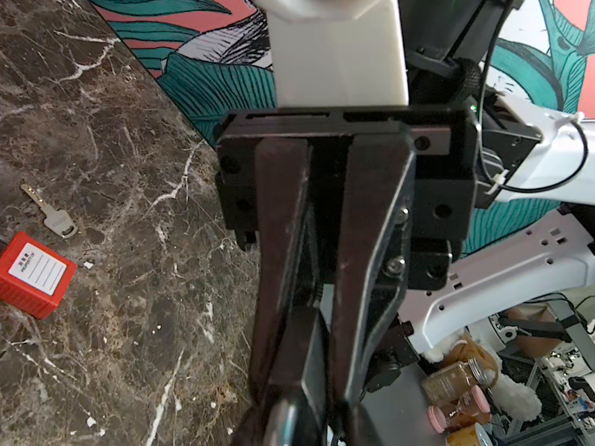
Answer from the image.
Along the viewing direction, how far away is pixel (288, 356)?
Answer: 9.2 cm.
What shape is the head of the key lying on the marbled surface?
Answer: The key's head is roughly rectangular with rounded corners.
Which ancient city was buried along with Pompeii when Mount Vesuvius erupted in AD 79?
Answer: Herculaneum
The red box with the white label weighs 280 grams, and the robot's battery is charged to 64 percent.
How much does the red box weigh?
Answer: The red box weighs 280 grams.
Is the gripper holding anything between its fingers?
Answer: Yes, it seems to be gripping a dark object with a shiny metallic end.
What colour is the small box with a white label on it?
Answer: Red
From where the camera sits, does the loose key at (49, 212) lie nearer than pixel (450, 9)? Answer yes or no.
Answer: No.
